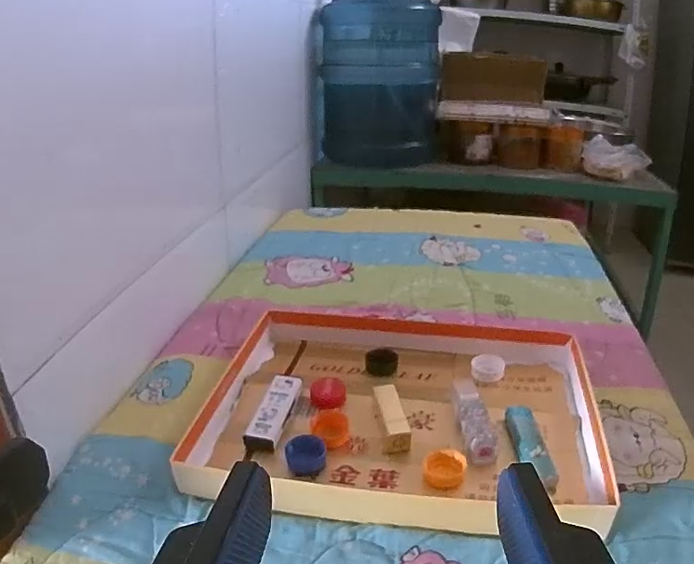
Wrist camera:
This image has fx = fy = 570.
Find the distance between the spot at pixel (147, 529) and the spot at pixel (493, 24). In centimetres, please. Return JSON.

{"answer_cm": 234.5}

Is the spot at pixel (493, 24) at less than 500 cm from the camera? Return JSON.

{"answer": true}

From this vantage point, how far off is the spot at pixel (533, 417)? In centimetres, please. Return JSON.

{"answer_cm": 44.7}

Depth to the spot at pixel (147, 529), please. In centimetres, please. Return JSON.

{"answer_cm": 34.7}

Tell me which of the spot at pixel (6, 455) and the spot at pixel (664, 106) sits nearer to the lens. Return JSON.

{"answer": "spot at pixel (6, 455)"}

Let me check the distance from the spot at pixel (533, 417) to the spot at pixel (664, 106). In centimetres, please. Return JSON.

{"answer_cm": 205.3}

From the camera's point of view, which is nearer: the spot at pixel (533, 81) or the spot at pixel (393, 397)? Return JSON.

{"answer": "spot at pixel (393, 397)"}

